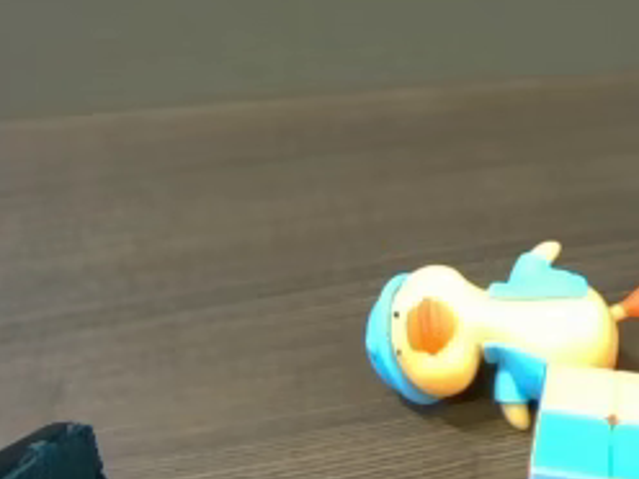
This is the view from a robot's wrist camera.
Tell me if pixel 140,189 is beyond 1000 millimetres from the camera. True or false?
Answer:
False
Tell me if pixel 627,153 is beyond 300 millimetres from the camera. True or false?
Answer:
True
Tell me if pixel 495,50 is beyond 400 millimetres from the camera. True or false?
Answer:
True
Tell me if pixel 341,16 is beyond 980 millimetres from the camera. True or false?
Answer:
False
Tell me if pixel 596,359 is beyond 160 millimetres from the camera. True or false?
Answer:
True
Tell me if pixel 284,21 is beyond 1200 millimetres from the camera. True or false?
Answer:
False
